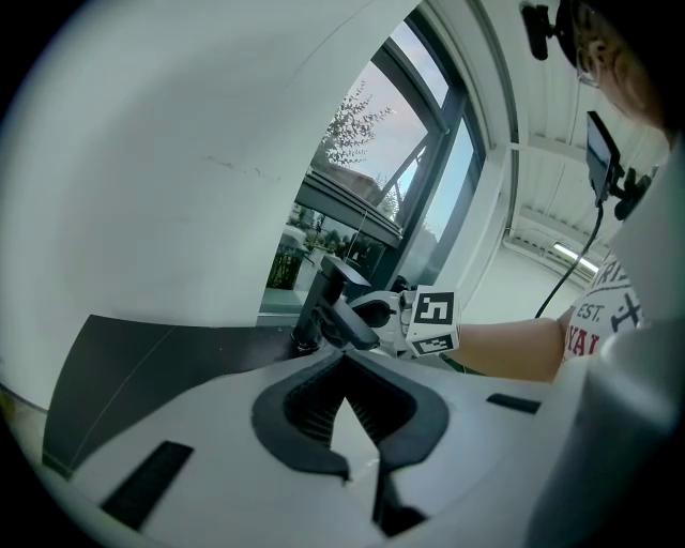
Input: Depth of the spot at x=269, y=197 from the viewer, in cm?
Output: 23.5 cm.
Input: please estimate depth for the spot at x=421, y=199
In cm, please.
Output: 88.7 cm.
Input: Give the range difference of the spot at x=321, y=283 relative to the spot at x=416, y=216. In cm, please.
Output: -62.8 cm.
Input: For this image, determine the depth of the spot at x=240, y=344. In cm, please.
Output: 24.0 cm.
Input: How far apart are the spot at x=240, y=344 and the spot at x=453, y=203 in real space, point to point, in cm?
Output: 184.4 cm.
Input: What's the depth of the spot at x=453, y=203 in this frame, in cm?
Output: 133.2 cm.
